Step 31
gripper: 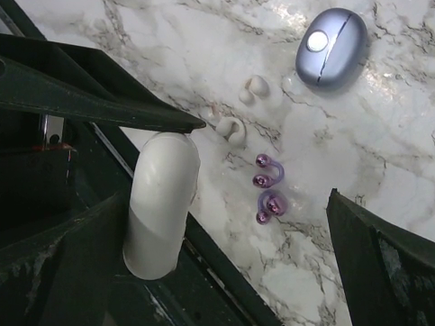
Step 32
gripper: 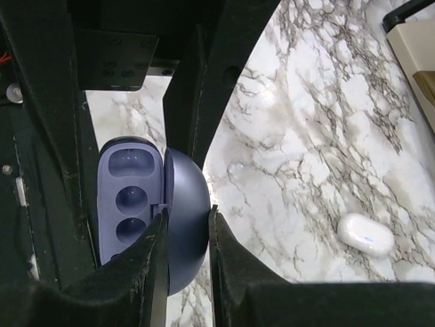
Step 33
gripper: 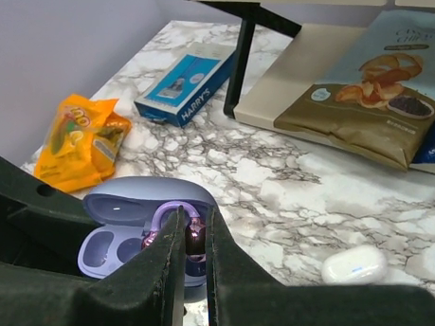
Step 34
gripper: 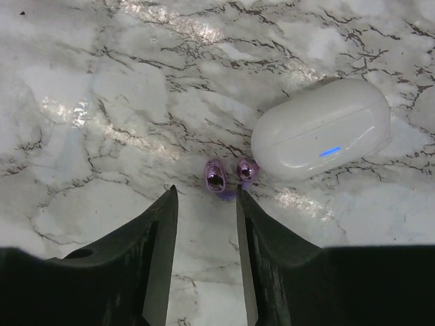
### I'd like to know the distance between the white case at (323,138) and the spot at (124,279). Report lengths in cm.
approx. 10.5 centimetres

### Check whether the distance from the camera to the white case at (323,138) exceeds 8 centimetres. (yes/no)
yes

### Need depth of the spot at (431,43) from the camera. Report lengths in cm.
approx. 14.3 centimetres

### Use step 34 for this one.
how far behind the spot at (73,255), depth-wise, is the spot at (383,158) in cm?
approx. 8.6 centimetres

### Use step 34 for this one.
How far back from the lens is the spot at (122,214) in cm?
approx. 18.3 centimetres

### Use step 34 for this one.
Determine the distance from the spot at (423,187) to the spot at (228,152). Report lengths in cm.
approx. 11.1 centimetres

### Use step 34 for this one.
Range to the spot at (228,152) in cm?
approx. 16.7 centimetres

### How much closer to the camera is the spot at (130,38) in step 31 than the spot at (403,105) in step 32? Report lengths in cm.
11.3 centimetres

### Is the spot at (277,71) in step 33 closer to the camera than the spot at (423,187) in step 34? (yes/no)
no

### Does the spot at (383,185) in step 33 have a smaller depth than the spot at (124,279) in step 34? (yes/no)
no

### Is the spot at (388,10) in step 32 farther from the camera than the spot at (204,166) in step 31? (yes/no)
yes

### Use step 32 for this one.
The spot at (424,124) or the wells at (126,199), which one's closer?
the wells at (126,199)

